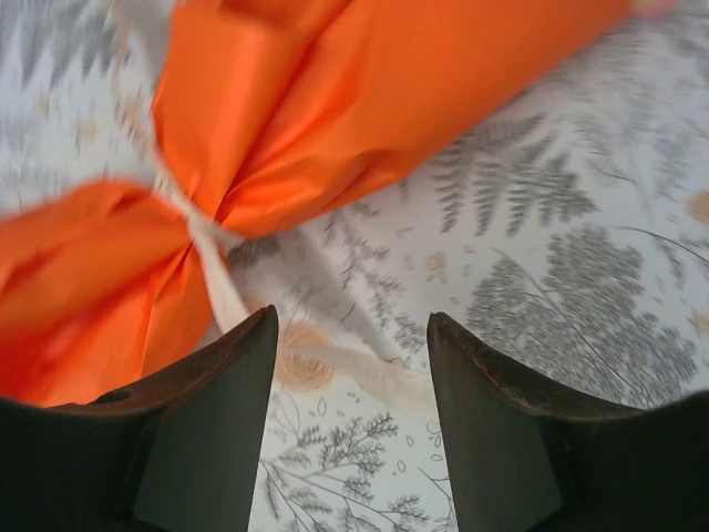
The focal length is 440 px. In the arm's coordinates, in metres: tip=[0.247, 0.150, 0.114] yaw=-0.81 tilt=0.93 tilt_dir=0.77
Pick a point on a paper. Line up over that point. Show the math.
Paper: pixel (388, 100)
Where the gripper would land: (357, 309)
Offset right in the image ≈ 0.015 m
Offset up in the image ≈ 0.094 m
Image right, in the arm's axes = (cos(yaw), sin(yaw)) = (cos(-0.81), sin(-0.81)) = (0.689, -0.724)
Image up, in the arm's axes = (-sin(yaw), cos(yaw)) = (0.724, 0.689)
Move = offset right * image right + offset up * image up = 0.015 * (0.689, -0.724) + 0.094 * (0.724, 0.689) = (0.078, 0.054) m
New position = tip + move = (0.247, 0.150) + (0.078, 0.054) = (0.325, 0.204) m
Distance to move = sqrt(0.078^2 + 0.054^2) = 0.095 m
Lined up before moving (within 0.02 m)? 0.095 >= 0.02, so no
